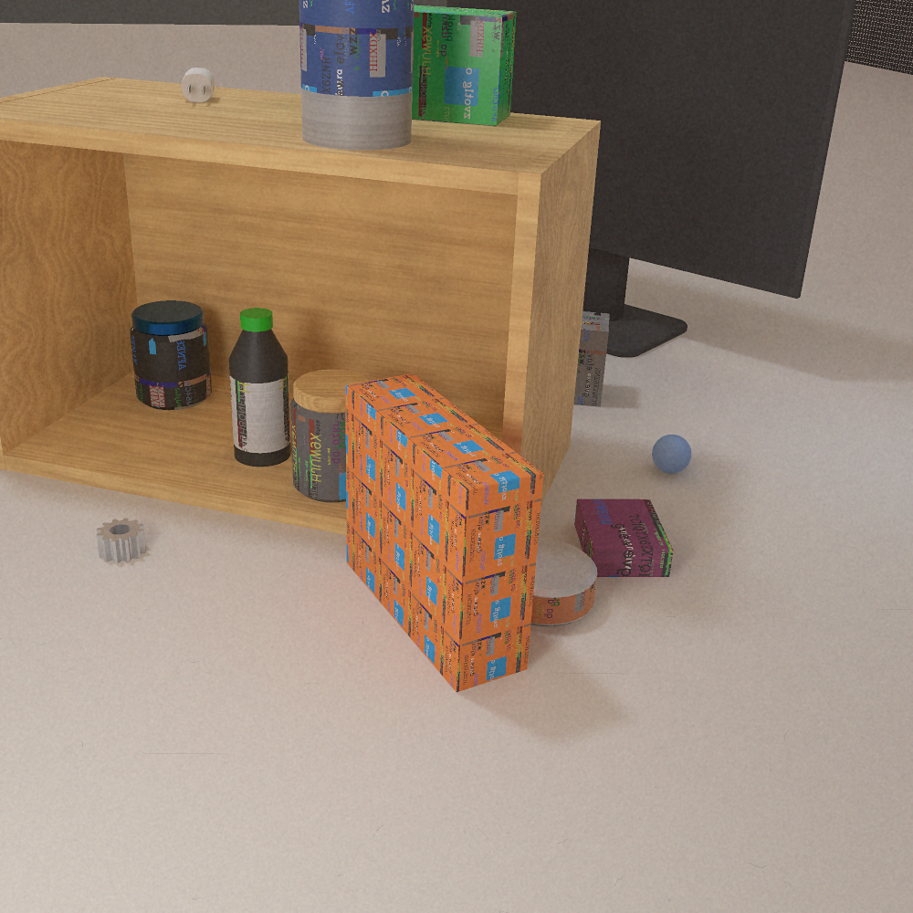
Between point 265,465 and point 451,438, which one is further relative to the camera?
point 265,465

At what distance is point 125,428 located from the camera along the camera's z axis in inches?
43.91

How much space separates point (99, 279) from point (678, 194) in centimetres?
70.2

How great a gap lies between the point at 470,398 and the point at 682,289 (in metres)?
0.631

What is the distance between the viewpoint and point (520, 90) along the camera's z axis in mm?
1455

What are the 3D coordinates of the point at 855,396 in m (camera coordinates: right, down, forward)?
(0.483, -0.072, 1.311)

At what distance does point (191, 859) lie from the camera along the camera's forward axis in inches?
25.09

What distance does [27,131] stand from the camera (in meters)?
0.894

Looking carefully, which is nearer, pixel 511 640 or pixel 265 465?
pixel 511 640

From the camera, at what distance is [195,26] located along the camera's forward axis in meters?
4.940

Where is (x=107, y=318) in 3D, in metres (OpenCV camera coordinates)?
(-0.382, -0.151, 1.184)

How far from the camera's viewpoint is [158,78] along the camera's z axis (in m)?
3.443

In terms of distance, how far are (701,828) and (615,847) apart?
0.059 m

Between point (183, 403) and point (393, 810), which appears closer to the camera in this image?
point (393, 810)

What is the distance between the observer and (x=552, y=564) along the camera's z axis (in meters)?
0.878

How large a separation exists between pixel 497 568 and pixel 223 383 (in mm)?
583

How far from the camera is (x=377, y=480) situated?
83.7cm
